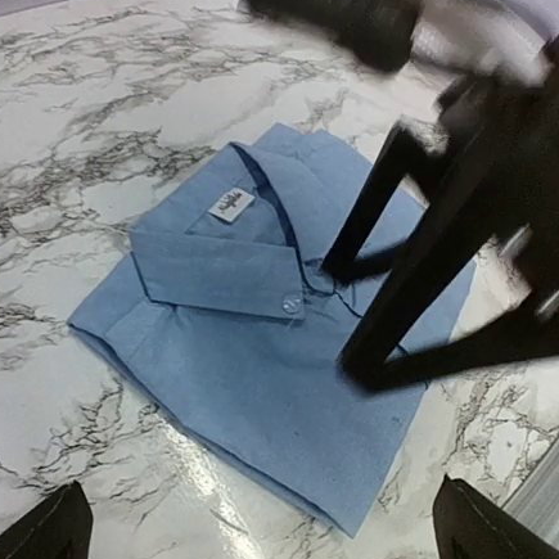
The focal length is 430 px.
closer to the fingertips — the small white label seen at x=231, y=204 or the light blue shirt seen at x=220, y=316?
A: the small white label B: the light blue shirt

B: the light blue shirt

Horizontally, is the button seen at x=292, y=303 to the left or right of the gripper in the frame?
A: right B: left

A: right

Hey, in this wrist-cam shot, is the small white label seen at x=231, y=204 down or up from the button seen at x=292, y=303?
A: down B: up

B: up

